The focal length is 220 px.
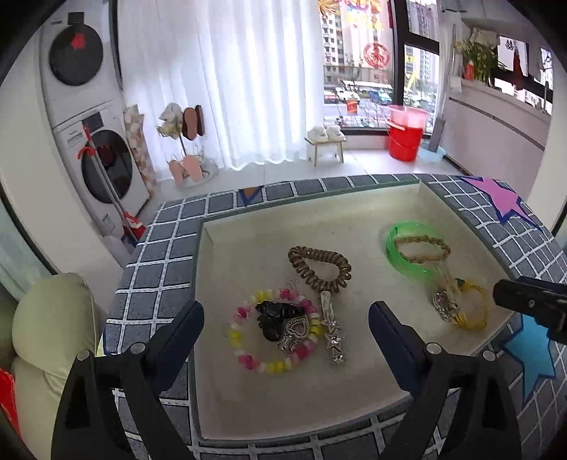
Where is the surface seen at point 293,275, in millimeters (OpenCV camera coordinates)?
(7, 31, 199)

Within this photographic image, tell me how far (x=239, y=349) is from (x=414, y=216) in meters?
0.250

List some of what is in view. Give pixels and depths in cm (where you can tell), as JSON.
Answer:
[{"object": "cream-lined tray", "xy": [248, 400], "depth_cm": 12.1}, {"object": "silver heart pendant", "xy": [296, 333], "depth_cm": 15.2}, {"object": "black clip", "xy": [273, 313], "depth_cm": 15.6}, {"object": "pale green cushion", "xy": [46, 318]}, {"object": "star clip", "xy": [333, 341], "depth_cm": 14.5}, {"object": "brown coil hair tie", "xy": [319, 267]}]

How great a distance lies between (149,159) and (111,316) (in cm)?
168.0

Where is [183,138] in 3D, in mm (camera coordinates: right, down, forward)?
(-797, -807, 1430)

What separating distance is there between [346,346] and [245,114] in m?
1.657

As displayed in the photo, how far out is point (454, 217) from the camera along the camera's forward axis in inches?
8.03

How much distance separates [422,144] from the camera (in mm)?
1582

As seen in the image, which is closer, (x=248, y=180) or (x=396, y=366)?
(x=396, y=366)

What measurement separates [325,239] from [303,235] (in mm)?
23

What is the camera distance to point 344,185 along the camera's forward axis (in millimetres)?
302

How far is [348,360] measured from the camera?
13.8 cm

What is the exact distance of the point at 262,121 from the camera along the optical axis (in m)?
1.458

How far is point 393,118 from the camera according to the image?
1416 millimetres

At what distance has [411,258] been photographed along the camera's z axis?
0.179 meters

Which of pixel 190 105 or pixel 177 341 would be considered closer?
pixel 177 341

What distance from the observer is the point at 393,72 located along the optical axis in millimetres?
1292

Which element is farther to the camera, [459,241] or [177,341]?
[459,241]
